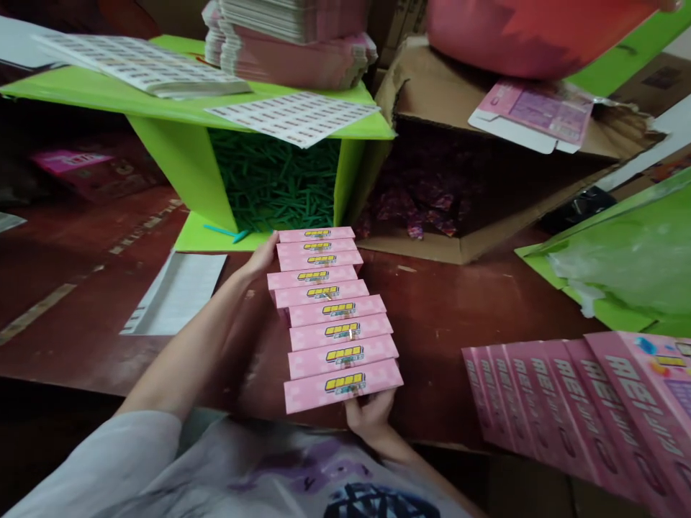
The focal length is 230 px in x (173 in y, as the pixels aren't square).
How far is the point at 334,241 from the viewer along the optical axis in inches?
15.56

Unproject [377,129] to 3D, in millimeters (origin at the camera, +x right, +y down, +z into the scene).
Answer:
(45, -237, 315)

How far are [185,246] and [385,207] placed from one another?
53.7 cm

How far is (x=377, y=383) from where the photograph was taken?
0.860ft

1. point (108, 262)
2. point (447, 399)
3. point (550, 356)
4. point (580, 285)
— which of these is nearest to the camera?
point (550, 356)

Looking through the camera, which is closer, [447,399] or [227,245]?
[447,399]

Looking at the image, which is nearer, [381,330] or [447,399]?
[381,330]

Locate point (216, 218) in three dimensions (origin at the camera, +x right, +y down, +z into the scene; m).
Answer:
(-0.313, -0.131, 0.558)

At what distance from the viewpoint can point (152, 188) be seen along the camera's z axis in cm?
66.2

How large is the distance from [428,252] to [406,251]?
0.07 m

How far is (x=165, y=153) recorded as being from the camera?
0.43 m

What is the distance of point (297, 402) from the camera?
0.24 meters

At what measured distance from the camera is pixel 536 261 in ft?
2.31

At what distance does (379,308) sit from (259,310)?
28.4 cm

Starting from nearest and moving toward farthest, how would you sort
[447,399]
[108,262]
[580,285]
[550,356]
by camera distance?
[550,356], [447,399], [108,262], [580,285]

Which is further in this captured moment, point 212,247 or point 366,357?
point 212,247

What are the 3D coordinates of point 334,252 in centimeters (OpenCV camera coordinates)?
(-1.8, -1.4, 37.8)

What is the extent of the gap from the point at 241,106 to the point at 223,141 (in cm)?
32.4

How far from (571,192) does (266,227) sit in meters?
0.64

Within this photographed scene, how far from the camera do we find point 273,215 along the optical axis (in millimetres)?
637

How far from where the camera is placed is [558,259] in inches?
26.98

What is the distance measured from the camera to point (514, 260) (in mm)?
695

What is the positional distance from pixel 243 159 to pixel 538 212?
0.71 meters
